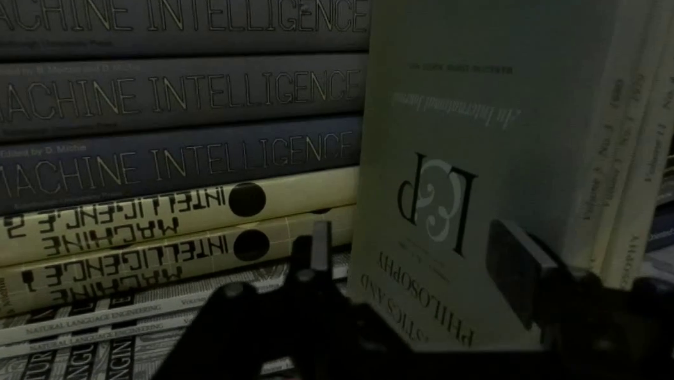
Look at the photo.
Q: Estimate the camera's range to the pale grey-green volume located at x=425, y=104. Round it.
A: 22 centimeters
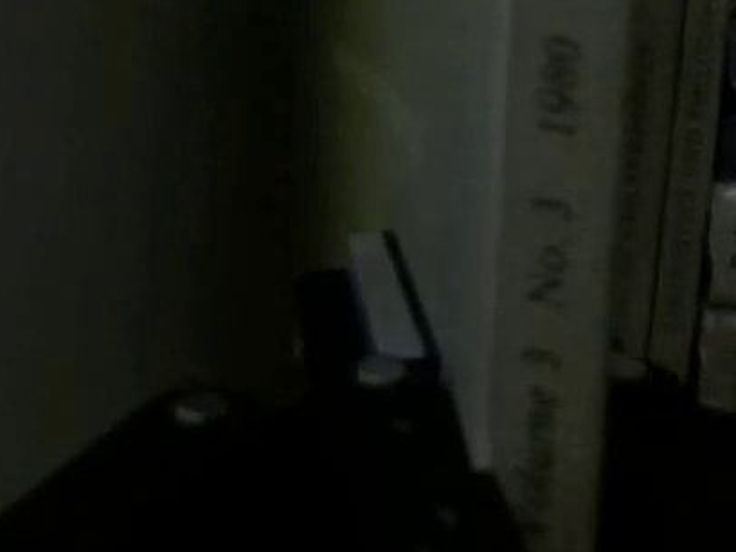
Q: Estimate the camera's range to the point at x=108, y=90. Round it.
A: 21 centimeters
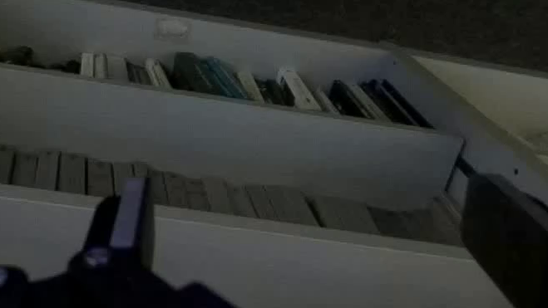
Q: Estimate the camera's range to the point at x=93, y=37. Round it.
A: 106 centimeters
